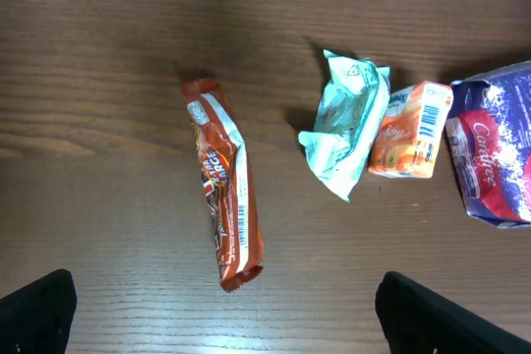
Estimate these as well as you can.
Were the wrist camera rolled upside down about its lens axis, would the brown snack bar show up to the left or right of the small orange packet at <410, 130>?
right
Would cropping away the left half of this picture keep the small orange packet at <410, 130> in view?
yes
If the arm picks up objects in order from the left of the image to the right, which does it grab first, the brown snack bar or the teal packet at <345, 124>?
the brown snack bar
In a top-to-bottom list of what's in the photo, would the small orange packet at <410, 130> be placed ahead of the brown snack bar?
yes
